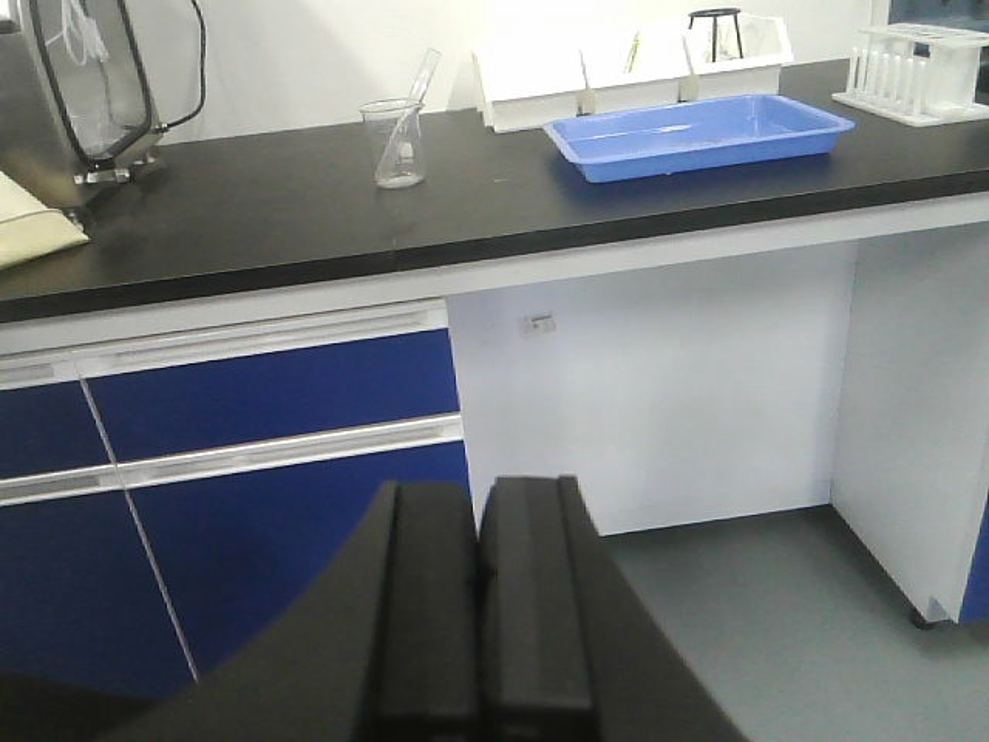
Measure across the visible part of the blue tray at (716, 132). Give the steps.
Physical size ≈ 32.3 cm
Opposite edges: (563, 153), (837, 116)
Size in pixels = √((837 − 563)² + (153 − 116)²) = 276 px
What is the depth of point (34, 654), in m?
0.935
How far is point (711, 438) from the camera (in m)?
1.339
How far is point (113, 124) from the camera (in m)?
1.109
